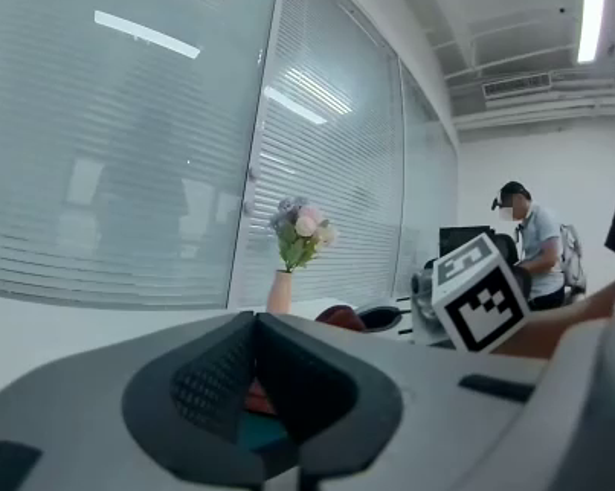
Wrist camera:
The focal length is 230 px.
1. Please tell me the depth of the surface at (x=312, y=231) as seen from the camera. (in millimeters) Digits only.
527
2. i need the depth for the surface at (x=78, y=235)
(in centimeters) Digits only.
32.7
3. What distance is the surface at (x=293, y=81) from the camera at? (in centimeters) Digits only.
66.9
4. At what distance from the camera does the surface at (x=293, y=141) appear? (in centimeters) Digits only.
70.2
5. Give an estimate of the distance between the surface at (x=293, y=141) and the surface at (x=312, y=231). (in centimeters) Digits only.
35.6
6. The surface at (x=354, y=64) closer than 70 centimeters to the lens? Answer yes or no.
no
